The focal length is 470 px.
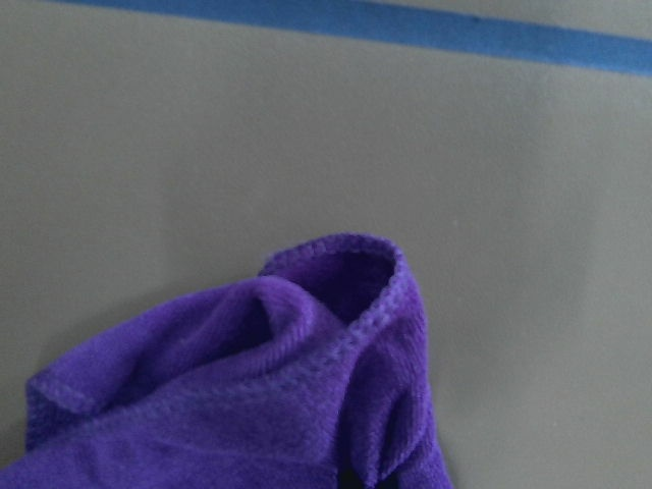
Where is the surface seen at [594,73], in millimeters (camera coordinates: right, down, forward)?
(84, -53, 147)

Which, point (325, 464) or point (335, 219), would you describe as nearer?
point (325, 464)

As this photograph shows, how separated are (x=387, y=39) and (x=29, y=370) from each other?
15.0cm

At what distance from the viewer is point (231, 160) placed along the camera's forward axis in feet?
0.462

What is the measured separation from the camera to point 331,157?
0.471 ft

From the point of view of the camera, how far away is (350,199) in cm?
14.7

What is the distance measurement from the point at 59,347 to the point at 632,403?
7.83 inches

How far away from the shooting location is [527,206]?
15.3 centimetres

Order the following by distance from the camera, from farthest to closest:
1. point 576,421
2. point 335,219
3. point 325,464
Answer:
point 576,421 → point 335,219 → point 325,464

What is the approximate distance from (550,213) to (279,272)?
91mm

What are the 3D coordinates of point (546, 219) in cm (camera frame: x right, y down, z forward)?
(7.2, -0.8, 15.5)

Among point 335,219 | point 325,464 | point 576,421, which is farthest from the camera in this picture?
point 576,421

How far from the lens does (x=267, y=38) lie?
13.5 centimetres

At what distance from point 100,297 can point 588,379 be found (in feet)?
0.551

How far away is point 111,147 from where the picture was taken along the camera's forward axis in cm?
13.7

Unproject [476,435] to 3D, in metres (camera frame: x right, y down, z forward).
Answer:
(0.053, 0.069, 0.168)

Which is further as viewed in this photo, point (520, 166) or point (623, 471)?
point (623, 471)

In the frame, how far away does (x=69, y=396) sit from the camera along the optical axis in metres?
0.126

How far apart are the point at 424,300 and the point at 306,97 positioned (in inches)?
2.94

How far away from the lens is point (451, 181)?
0.149 meters

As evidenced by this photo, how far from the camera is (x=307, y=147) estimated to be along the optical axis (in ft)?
0.467

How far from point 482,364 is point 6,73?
171 millimetres
